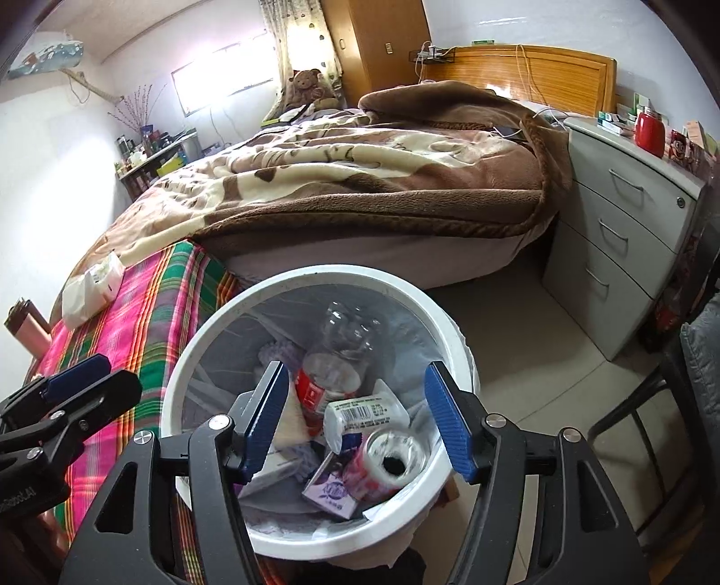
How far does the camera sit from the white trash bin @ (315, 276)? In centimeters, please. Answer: Around 26.0 cm
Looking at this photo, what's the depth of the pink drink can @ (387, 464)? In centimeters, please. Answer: Around 17.7 cm
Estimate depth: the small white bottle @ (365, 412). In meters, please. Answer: Around 0.220 m
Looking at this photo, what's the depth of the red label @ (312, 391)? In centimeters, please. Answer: Around 23.8 cm
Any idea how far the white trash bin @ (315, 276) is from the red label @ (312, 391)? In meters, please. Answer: Around 0.107 m
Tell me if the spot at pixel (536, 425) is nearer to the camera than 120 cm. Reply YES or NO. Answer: YES
